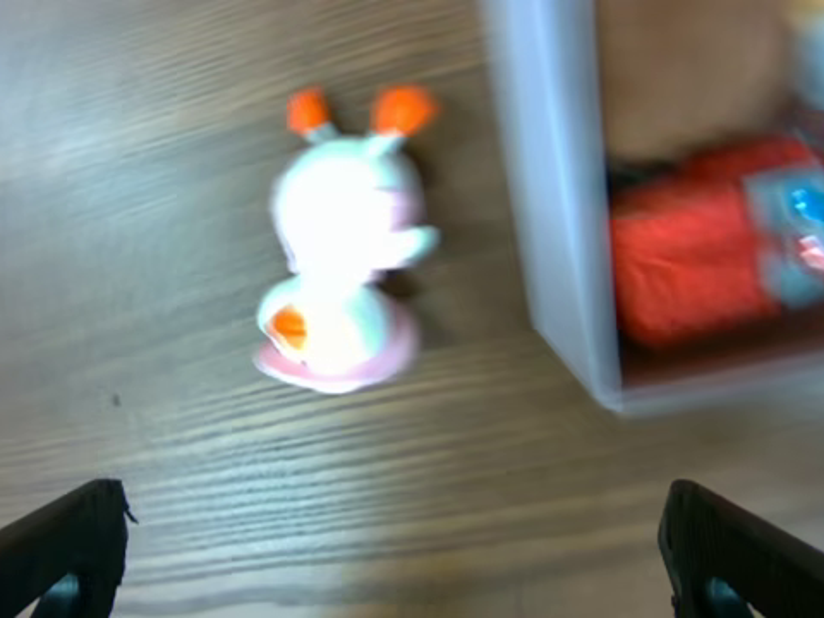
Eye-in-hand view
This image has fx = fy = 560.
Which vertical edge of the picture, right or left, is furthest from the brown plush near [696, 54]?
left

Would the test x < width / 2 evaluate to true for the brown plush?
no

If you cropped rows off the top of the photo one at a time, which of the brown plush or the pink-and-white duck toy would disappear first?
the brown plush

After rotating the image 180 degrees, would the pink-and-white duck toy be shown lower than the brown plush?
no

